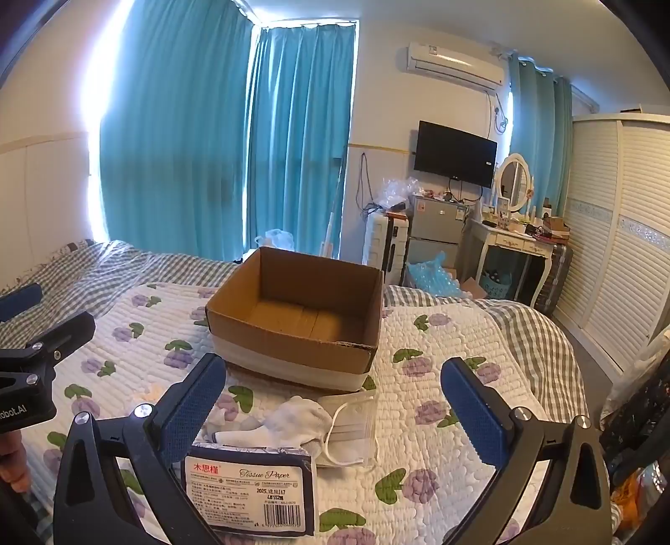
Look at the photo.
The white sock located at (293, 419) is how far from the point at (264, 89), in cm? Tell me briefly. Somewhere around 249.4 cm.
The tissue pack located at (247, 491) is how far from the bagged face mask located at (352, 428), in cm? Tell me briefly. Somewhere around 13.3 cm.
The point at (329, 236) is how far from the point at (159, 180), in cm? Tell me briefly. Somewhere around 148.0 cm.
